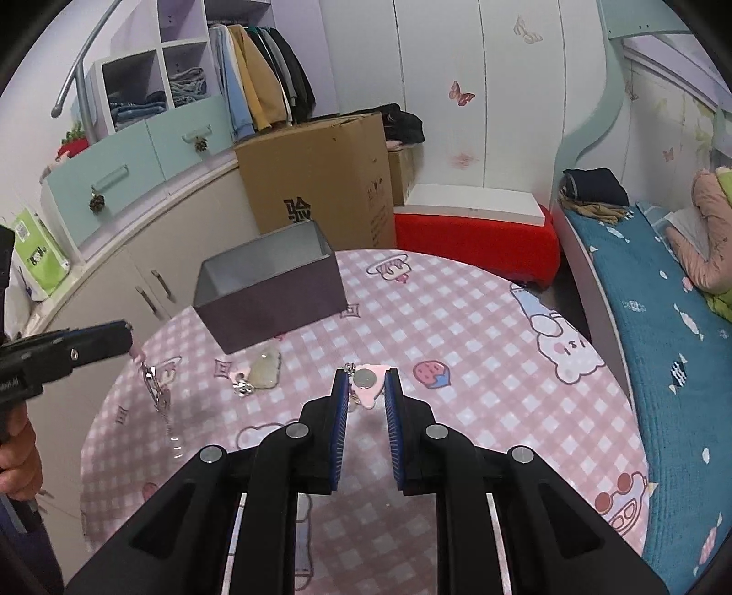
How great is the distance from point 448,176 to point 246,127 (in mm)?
1018

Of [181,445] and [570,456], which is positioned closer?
[570,456]

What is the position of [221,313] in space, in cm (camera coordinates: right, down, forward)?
(-13.6, 0.7, 24.0)

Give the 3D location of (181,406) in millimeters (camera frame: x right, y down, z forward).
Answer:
(-186, 100, 226)

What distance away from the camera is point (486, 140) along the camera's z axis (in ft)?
3.737

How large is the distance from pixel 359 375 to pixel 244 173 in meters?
0.990

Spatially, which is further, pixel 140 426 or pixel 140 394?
pixel 140 394

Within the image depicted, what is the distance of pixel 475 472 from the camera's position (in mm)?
60

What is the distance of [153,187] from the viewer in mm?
658

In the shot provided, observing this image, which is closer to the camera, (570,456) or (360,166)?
(570,456)

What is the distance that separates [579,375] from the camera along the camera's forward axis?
7.54 inches

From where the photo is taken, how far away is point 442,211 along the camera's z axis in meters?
1.175

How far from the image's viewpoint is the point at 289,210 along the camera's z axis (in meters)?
0.925

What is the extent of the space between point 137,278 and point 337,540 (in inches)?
31.63

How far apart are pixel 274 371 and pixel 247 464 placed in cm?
18.7

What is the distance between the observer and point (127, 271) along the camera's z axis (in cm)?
55.8

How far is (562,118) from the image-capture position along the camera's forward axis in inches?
34.83

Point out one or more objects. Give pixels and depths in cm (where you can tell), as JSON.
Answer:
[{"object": "cardboard box", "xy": [320, 183], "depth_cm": 81.2}, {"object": "red stool", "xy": [476, 238], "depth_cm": 115.0}, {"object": "pink heart-shaped pendant", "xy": [368, 386], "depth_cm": 13.0}, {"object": "pink checked cloth", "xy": [481, 329], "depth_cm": 24.9}, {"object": "blue cover", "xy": [664, 329]}, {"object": "pale green stone pendant", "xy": [266, 368], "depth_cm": 25.1}]
